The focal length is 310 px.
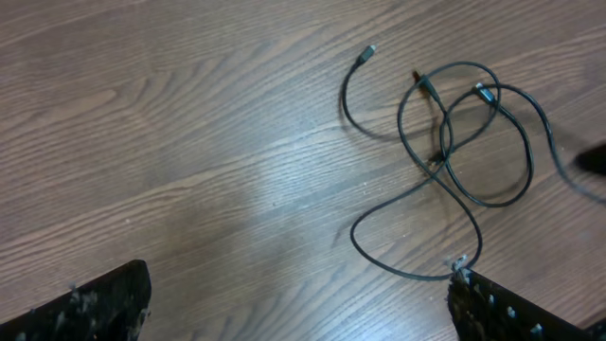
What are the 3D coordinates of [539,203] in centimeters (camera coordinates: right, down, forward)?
(31.3, 4.3, 40.6)

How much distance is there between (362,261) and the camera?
14.46 inches

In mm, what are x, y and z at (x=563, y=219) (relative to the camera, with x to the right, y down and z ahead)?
(349, 65, 409)

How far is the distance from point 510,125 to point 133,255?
19.47 inches

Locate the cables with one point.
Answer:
(444, 142)

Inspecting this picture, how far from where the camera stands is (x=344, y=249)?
366mm

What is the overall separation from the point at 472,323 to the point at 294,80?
332mm

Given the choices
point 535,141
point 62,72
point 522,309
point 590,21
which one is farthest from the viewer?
point 590,21

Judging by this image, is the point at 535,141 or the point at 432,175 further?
the point at 535,141

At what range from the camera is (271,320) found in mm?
348

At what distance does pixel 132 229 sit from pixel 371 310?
0.948ft

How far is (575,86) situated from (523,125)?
0.104 m

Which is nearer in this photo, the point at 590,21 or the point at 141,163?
the point at 141,163

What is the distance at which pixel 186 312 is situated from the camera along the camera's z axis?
1.103 ft

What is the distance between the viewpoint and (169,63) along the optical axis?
1.166 ft

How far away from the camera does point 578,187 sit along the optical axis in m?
0.416

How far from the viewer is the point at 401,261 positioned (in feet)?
1.227

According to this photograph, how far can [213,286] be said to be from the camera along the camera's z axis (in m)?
0.342
